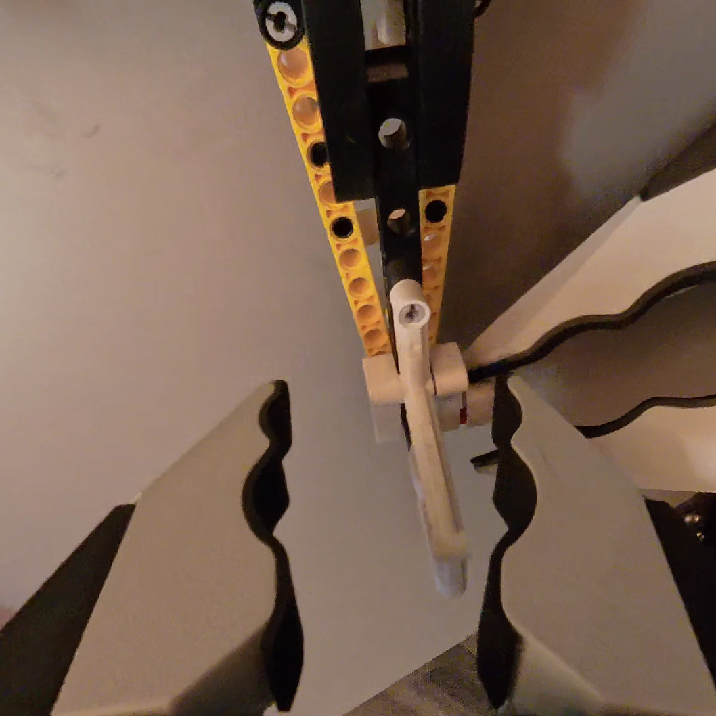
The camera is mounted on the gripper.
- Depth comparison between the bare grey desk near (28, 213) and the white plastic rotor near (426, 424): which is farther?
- the bare grey desk
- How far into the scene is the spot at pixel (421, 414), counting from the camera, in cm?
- 13.1 cm
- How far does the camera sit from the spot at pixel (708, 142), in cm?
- 12.3 cm
